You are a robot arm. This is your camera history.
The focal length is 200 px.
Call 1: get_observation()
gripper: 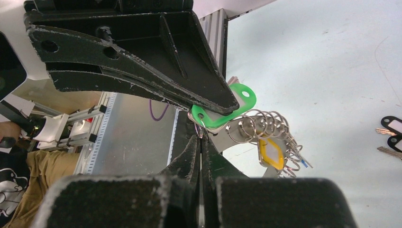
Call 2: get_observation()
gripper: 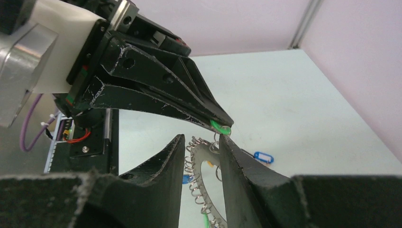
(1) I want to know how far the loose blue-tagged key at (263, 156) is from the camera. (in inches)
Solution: 19.8 inches.
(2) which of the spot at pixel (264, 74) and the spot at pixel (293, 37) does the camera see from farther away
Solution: The spot at pixel (293, 37).
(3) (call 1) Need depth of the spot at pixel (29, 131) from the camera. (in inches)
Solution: 34.0 inches.
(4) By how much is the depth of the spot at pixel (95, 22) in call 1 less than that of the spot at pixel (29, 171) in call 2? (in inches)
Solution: 12.5 inches.
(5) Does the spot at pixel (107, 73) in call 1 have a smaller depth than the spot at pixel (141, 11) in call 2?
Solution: Yes.
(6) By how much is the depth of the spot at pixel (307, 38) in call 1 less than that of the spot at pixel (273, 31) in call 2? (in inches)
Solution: 13.6 inches.
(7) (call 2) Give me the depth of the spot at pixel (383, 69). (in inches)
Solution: 21.6 inches.
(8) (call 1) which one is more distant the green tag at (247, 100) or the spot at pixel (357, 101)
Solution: The spot at pixel (357, 101).
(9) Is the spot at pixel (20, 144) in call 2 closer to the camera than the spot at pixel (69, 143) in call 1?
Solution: Yes.
